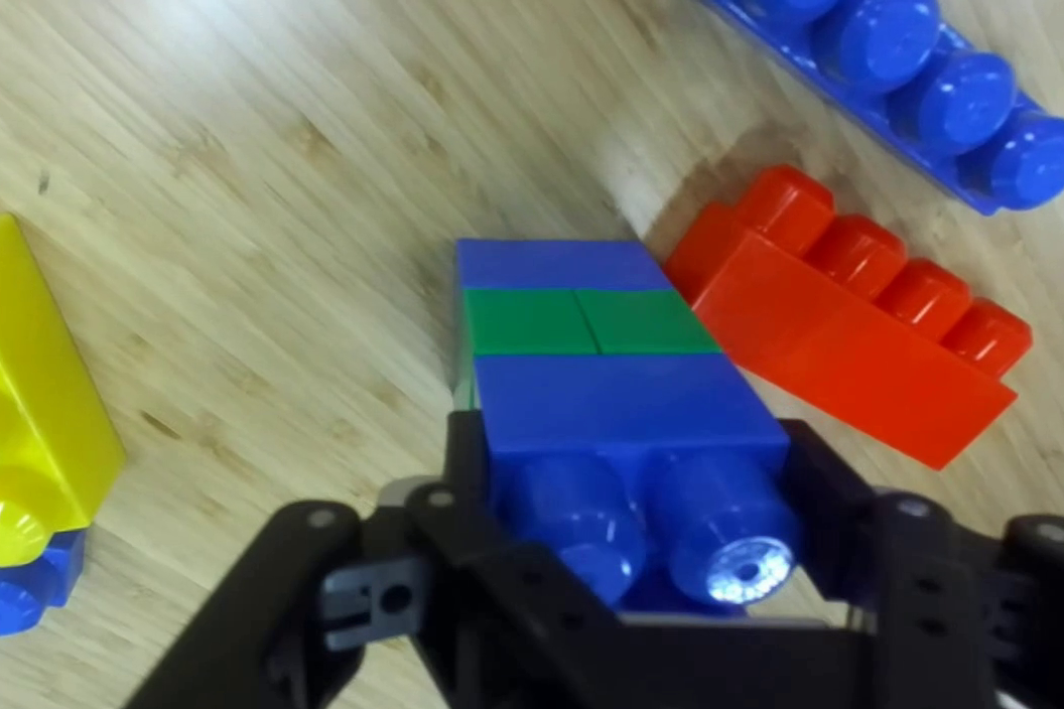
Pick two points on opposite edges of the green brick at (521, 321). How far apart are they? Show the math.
Real span ≈ 3.1 cm
Endpoints: (467, 322), (585, 321)
Apparent span = √((585 − 467)² + (322 − 321)²) = 118 px
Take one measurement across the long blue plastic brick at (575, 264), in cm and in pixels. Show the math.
Real span ≈ 6.2 cm
Endpoints: (457, 263), (658, 266)
Apparent span = √((658 − 457)² + (266 − 263)²) = 201 px
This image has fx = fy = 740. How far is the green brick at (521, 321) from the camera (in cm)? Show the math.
Distance = focal length × real span / apparent span = 740 × 3.1 / 118 = 19.4 cm
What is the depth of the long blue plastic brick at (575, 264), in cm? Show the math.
Distance = focal length × real span / apparent span = 740 × 6.2 / 201 = 22.8 cm
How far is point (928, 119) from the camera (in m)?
0.203
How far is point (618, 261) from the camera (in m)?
0.232
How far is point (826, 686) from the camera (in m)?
0.086
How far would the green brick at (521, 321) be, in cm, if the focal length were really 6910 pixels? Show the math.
Distance = focal length × real span / apparent span = 6910 × 3.1 / 118 = 181.5 cm
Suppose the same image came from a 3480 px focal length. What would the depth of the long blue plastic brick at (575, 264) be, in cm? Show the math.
Distance = focal length × real span / apparent span = 3480 × 6.2 / 201 = 107.3 cm
